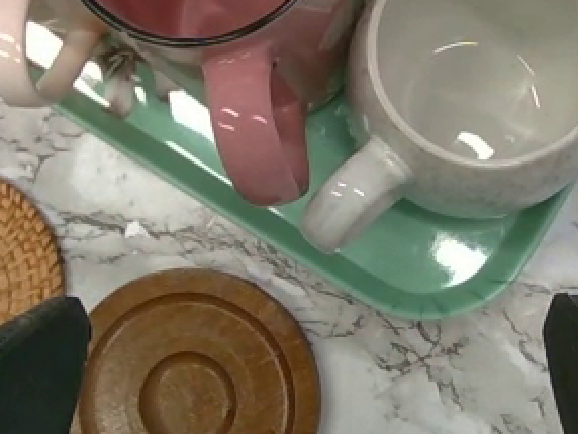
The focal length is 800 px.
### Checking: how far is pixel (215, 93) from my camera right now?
I'd estimate 23.0 cm.

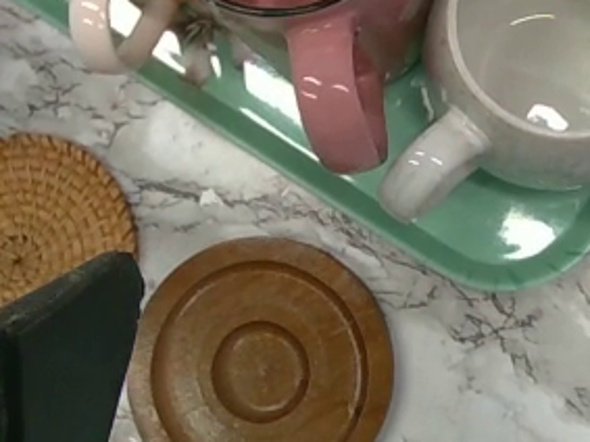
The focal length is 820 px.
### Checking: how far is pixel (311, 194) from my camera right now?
I'd estimate 35.5 cm.

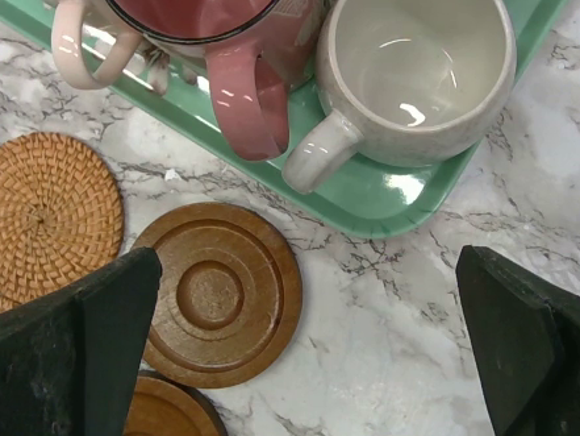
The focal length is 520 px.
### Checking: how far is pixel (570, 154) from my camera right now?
I'd estimate 28.4 cm.

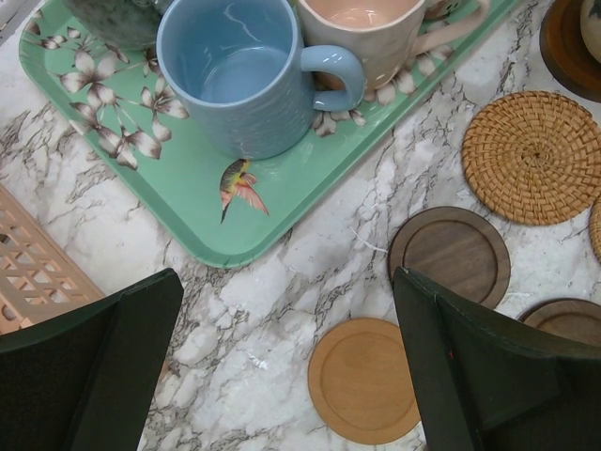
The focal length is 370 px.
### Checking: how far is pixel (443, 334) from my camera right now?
I'd estimate 9.9 cm.

